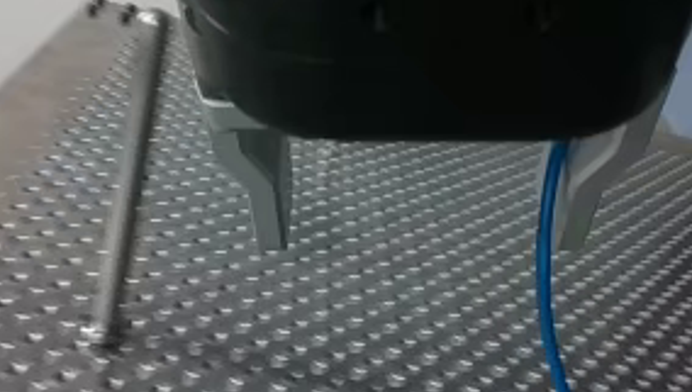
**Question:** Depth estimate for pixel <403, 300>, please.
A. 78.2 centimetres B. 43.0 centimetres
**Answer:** B

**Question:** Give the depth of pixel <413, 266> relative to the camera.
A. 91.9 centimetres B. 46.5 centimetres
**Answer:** B

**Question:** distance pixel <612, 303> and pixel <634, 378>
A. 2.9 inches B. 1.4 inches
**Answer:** A

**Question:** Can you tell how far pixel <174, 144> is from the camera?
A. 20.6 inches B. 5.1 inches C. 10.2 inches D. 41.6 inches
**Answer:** A

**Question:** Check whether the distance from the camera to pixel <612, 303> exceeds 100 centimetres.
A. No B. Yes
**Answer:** A

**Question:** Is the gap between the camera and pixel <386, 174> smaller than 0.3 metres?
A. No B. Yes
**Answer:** A

